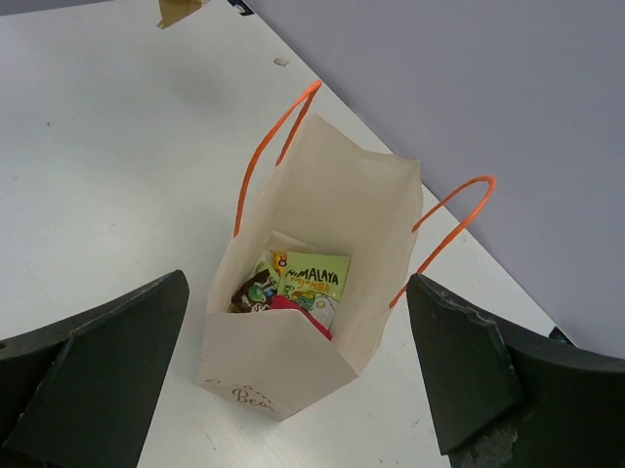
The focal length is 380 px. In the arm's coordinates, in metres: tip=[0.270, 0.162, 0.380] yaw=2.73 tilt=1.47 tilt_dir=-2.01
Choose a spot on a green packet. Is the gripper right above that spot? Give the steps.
Green packet: at (313, 280)
Spot straight below the gripper: (216, 416)
Gap right in the picture ≈ 0.095 m
Gap up in the picture ≈ 0.157 m
Picture right, in the arm's axes = (cos(yaw), sin(yaw)) = (cos(2.73), sin(2.73)) = (-0.916, 0.400)
Picture up, in the arm's axes = (-sin(yaw), cos(yaw)) = (-0.400, -0.916)
Move = gap right × picture right + gap up × picture up = 0.095 × (-0.916, 0.400) + 0.157 × (-0.400, -0.916) = (-0.150, -0.106) m
New position = tip + move = (0.270, 0.162) + (-0.150, -0.106) = (0.120, 0.056) m
Length of the move = √((-0.150)² + (-0.106)²) = 0.184 m
Lined up (within 0.02 m)? 0.184 ≥ 0.02, so no
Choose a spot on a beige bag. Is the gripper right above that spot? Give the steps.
Beige bag: at (342, 199)
Spot straight below the gripper: (216, 416)
Gap right in the picture ≈ 0.089 m
Gap up in the picture ≈ 0.194 m
Picture right, in the arm's axes = (cos(yaw), sin(yaw)) = (cos(2.73), sin(2.73)) = (-0.916, 0.400)
Picture up, in the arm's axes = (-sin(yaw), cos(yaw)) = (-0.400, -0.916)
Move = gap right × picture right + gap up × picture up = 0.089 × (-0.916, 0.400) + 0.194 × (-0.400, -0.916) = (-0.159, -0.142) m
New position = tip + move = (0.270, 0.162) + (-0.159, -0.142) = (0.111, 0.020) m
Length of the move = √((-0.159)² + (-0.142)²) = 0.213 m
Lined up (within 0.02 m)? 0.213 ≥ 0.02, so no
